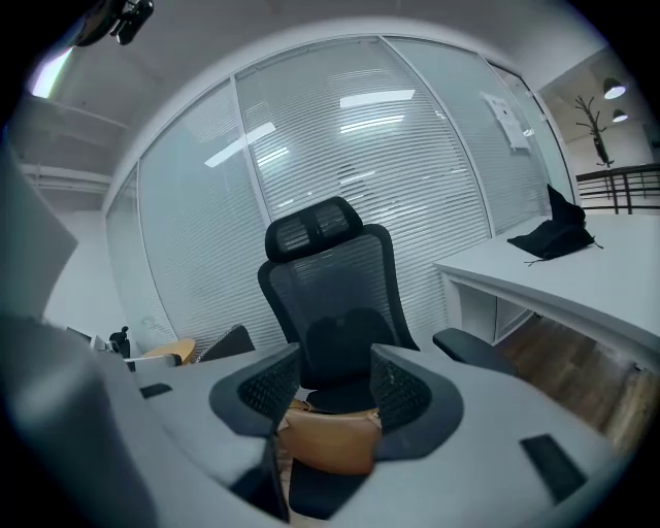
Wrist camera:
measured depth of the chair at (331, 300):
55.3 cm
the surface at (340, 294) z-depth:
55.2 cm
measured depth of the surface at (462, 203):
62.3 cm
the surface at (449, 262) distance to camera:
58.2 cm
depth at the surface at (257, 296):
73.6 cm
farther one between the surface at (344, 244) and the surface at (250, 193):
The surface at (250, 193)
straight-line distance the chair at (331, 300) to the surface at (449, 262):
52.9 cm
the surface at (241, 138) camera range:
63.2 cm
